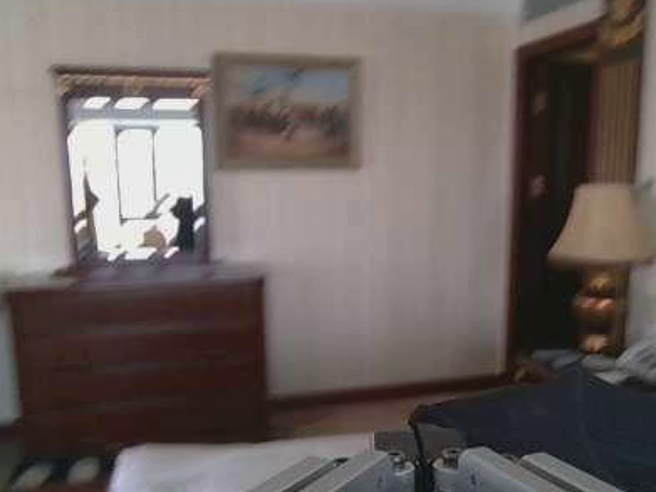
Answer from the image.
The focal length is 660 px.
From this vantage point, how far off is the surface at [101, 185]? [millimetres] around 3451 millimetres
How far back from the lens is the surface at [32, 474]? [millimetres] around 2991 millimetres
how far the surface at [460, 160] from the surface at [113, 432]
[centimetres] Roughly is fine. around 239 centimetres
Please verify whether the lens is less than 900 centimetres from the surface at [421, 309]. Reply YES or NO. YES
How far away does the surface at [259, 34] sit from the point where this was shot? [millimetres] around 3585 millimetres
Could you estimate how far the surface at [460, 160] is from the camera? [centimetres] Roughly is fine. around 391 centimetres
